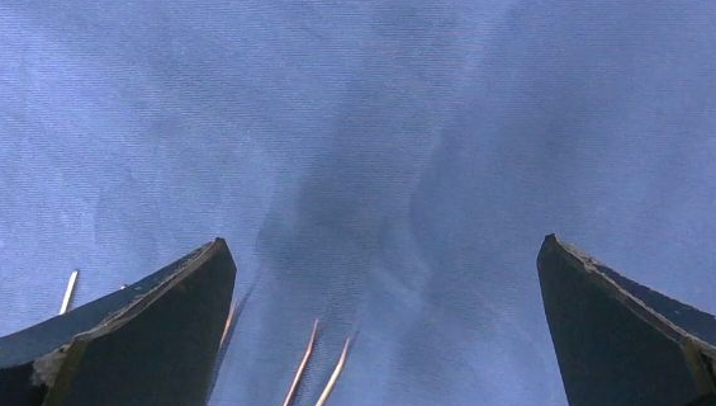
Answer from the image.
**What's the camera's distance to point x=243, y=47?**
~16.4 cm

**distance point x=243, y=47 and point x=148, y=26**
~2.8 cm

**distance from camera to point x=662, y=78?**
~17.3 cm

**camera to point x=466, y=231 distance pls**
~17.8 cm

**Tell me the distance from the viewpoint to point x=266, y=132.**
~16.9 cm

